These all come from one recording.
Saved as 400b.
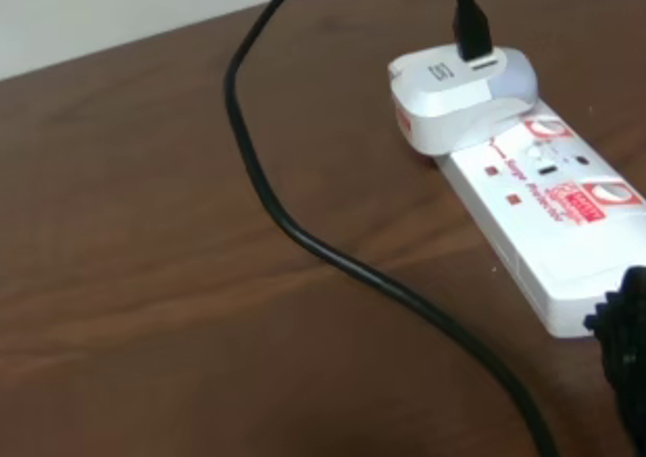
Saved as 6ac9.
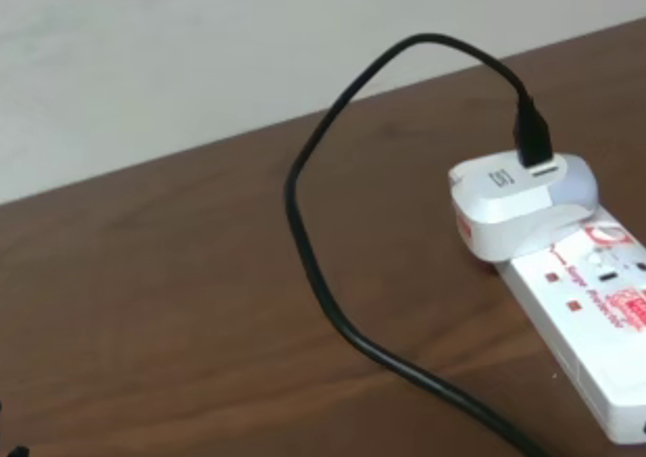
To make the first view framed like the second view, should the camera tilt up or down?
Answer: Up
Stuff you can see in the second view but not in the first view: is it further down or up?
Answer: Up
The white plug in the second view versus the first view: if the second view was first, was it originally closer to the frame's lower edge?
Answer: Yes
